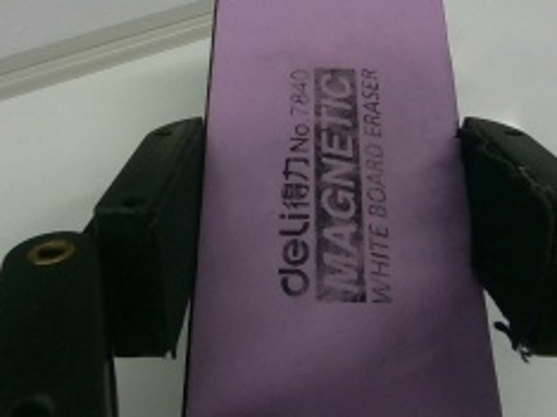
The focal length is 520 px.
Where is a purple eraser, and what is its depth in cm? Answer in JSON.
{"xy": [341, 337], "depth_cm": 7.7}
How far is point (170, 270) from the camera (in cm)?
7.2
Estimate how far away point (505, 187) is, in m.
0.077
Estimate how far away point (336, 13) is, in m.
0.102
